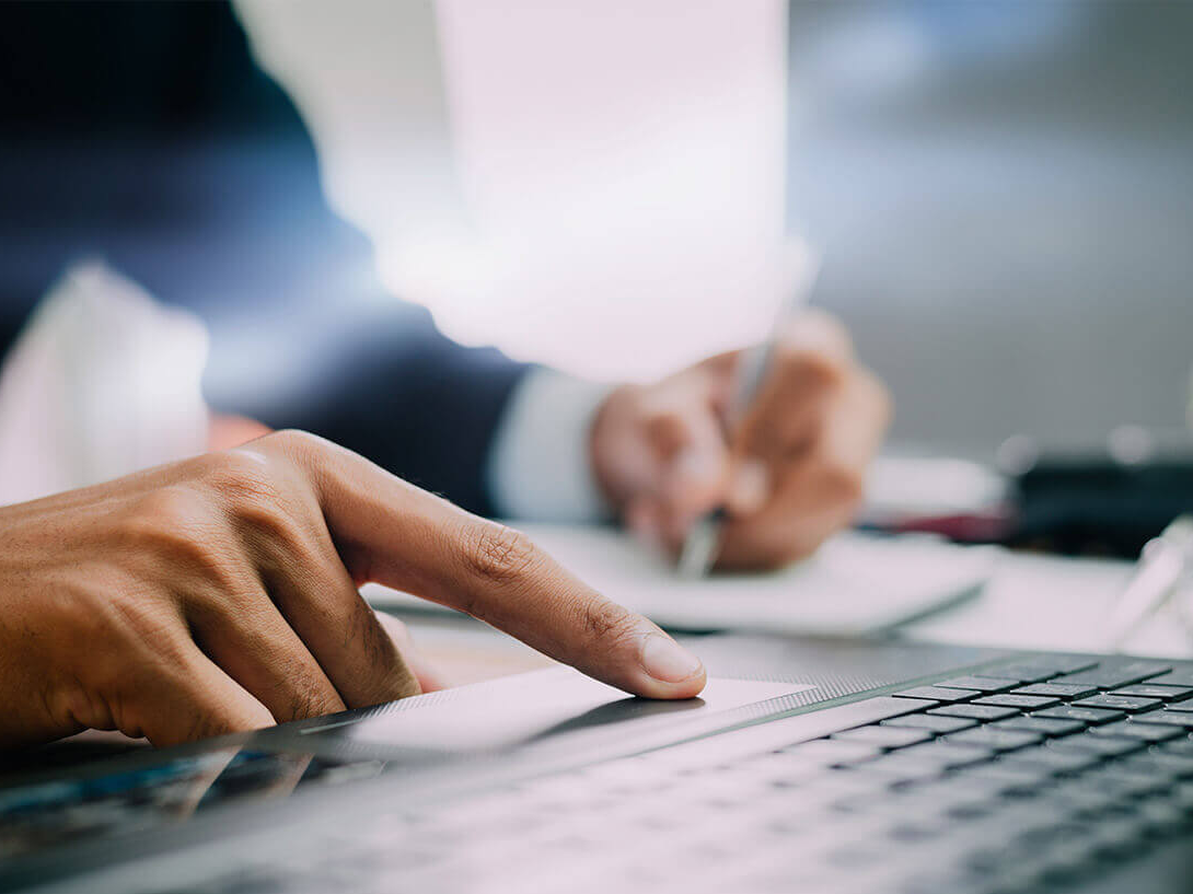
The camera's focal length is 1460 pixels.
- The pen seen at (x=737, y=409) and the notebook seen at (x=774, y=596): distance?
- Just about 12.8 cm.
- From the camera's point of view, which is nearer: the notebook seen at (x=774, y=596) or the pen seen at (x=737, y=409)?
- The notebook is closer.
